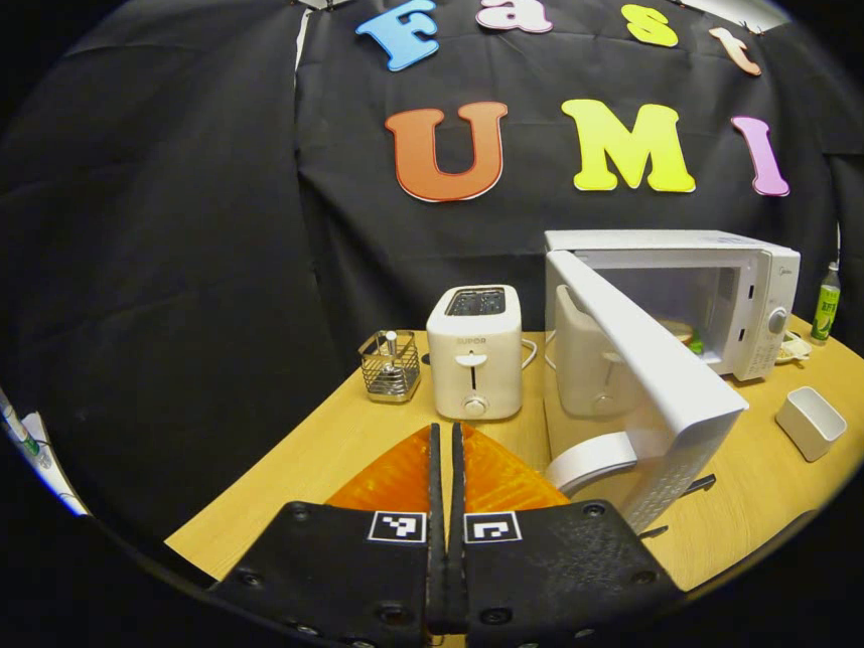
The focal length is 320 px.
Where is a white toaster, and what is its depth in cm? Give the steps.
Location: (474, 322)
Opposite edges: (430, 353), (521, 351)
Apparent span = √((521 - 430)² + (353 - 351)²) = 91 px
True span ≈ 11.4 cm
Distance from the camera = focal length × true span / apparent span = 320 × 11.4 / 91 = 40.1 cm
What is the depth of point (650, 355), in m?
0.111
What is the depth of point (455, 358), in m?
0.388
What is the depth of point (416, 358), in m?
0.521
